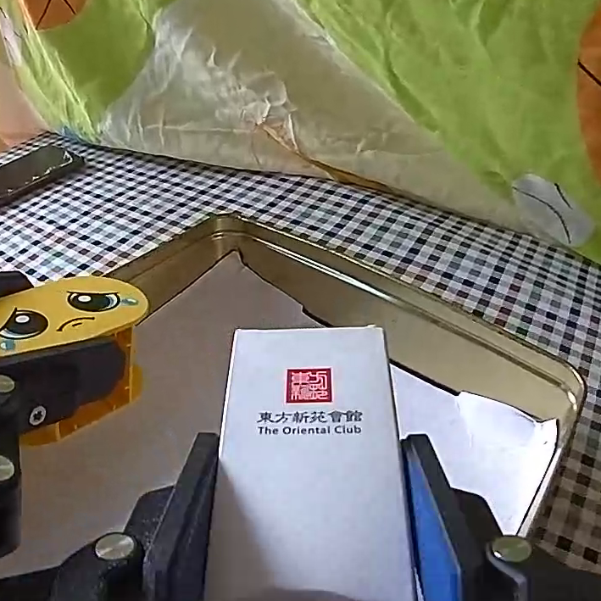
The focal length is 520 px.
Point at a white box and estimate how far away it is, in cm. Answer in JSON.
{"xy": [309, 538], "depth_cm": 9.4}
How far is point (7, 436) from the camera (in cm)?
9.1
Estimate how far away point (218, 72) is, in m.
0.364
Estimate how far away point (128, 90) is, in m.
0.390
